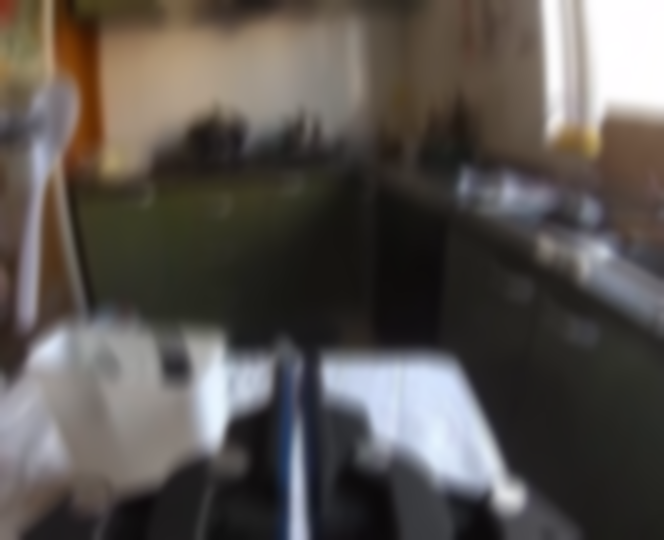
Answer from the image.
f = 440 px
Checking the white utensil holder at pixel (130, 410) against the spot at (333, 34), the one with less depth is the white utensil holder at pixel (130, 410).
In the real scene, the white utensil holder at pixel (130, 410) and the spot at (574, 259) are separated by 2.2 feet, point to point.
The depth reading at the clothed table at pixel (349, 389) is 1.6 feet.
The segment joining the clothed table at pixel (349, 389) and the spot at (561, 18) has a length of 5.0 feet.
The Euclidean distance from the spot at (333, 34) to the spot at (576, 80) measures 4.5 feet.
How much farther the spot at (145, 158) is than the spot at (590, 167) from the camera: 2.5 feet.
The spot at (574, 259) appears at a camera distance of 2.1 feet.
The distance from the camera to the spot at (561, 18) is 4.1 feet.
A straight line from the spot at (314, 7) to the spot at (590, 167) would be 5.1 feet long.
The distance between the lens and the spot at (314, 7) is 6.3 feet.
